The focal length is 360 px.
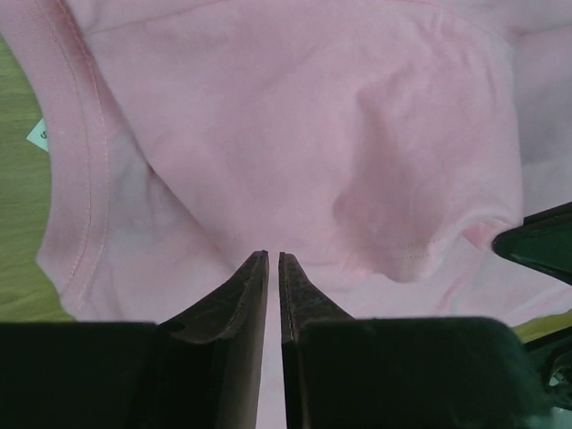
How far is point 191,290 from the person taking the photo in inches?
7.68

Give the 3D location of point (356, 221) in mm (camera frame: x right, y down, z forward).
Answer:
(42, 4, 210)

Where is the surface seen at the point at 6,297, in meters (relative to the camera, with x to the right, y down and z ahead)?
(-0.132, 0.039, 0.167)

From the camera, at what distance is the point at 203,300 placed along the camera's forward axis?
96 mm

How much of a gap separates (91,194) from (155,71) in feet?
0.202

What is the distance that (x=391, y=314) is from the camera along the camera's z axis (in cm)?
27.1

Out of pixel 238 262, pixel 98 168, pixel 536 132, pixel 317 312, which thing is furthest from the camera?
pixel 536 132

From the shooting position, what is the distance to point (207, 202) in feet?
0.581

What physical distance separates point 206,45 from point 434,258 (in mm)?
152

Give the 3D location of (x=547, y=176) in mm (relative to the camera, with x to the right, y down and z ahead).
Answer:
(205, -29, 275)

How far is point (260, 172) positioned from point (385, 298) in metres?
0.143

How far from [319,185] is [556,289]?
0.995ft

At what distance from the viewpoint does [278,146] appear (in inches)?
7.07

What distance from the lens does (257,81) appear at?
164mm

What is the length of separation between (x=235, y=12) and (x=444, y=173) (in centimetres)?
12.3

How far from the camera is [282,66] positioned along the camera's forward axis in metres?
0.164

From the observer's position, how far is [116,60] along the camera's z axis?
0.144 metres

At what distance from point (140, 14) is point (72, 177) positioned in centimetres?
7.4

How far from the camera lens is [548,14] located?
8.25 inches

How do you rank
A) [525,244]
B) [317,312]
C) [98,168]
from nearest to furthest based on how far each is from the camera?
[317,312] < [98,168] < [525,244]

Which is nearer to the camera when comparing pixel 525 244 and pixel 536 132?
pixel 525 244

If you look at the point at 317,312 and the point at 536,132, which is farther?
the point at 536,132
